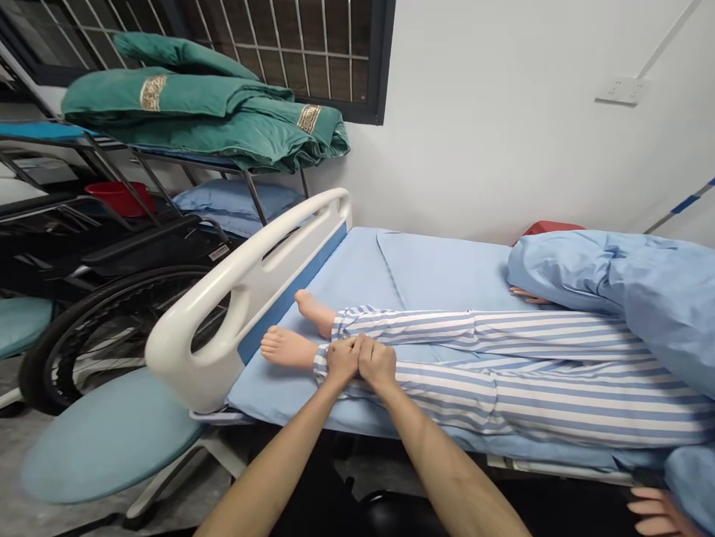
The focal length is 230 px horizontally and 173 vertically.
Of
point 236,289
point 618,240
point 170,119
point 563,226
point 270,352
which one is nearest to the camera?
point 270,352

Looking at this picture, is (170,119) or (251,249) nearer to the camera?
(251,249)

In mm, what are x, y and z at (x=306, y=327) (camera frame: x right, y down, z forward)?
(-119, 192, 598)

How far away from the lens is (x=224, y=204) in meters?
1.337

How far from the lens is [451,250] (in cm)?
96.9

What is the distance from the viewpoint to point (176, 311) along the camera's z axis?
37.6 centimetres

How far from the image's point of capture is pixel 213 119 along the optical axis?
87.7cm

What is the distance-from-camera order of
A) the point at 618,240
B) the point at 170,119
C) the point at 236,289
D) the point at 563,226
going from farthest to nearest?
1. the point at 563,226
2. the point at 170,119
3. the point at 618,240
4. the point at 236,289

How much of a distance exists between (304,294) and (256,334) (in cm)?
16.4

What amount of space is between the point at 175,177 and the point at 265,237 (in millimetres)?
1806

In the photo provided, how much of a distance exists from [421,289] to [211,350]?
549 mm

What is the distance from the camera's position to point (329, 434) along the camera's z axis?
2.410ft

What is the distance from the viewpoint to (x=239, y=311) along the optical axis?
1.600 ft

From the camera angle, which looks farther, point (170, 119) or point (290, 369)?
point (170, 119)

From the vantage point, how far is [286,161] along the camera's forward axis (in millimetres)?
1031

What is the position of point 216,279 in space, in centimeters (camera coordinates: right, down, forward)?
(-22.1, 2.3, 41.5)

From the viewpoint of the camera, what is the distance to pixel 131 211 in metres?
1.653

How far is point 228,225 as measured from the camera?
1.423m

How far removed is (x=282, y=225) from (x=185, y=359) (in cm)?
34.7

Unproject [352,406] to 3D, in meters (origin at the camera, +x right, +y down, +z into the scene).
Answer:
(-0.006, 0.355, 0.458)

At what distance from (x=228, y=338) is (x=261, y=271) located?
17.2 centimetres

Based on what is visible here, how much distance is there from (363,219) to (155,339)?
148.9 centimetres
